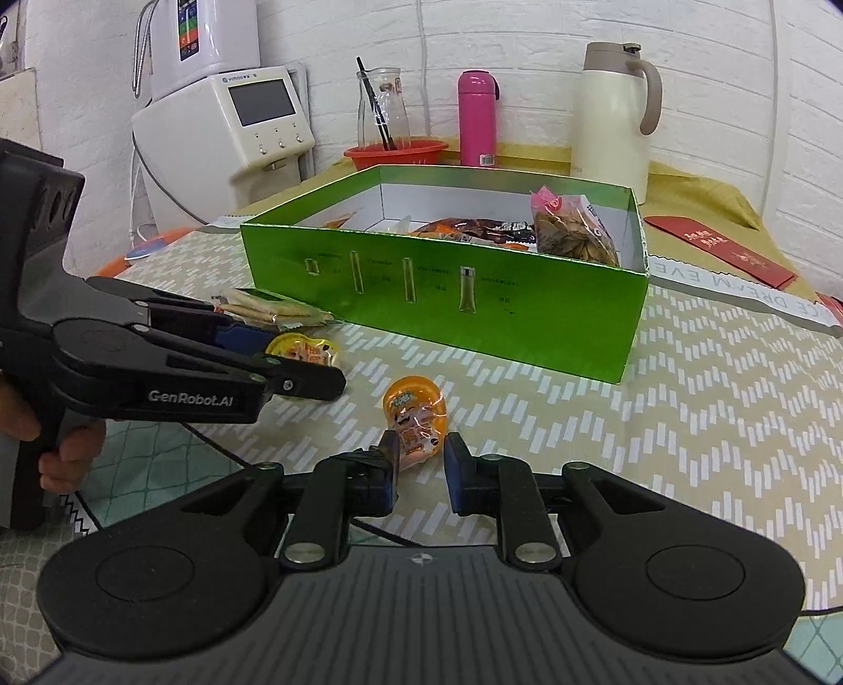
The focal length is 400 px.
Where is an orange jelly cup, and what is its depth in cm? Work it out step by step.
Pixel: (417, 417)
Endpoints: (387, 428), (446, 411)
Size in the image = √((446 − 387)² + (428 − 411)²) = 61 px
True size ≈ 2.4 cm
Depth = focal length × true size / size in the image = 400 × 2.4 / 61 = 15.7 cm
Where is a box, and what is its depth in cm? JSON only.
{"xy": [448, 311], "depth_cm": 22.9}
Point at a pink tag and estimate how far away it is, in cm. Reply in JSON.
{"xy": [545, 199], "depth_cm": 23.3}
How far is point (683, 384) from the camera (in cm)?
19.8
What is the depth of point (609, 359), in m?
0.197
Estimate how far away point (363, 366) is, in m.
0.232
